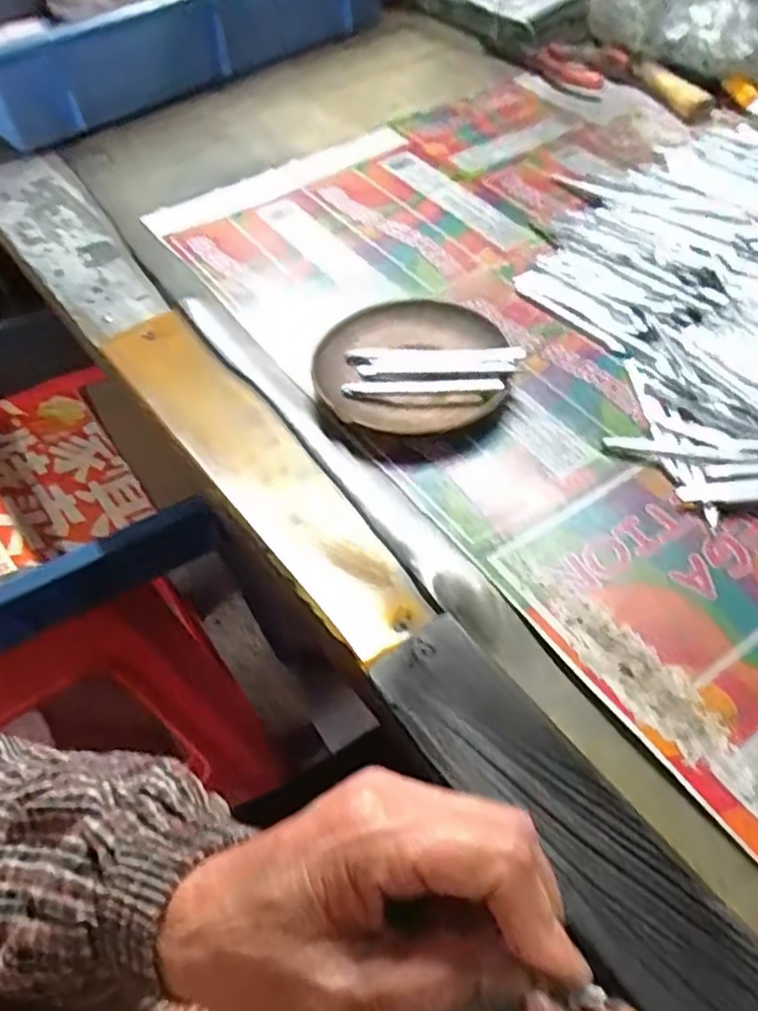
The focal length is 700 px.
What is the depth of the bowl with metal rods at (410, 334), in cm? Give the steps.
Opposite edges: (315, 346), (507, 346)
True span ~ 11.4 cm
Span in the image = 507 - 315 = 192 px
Distance = focal length * true span / span in the image = 700 * 11.4 / 192 = 41.6 cm
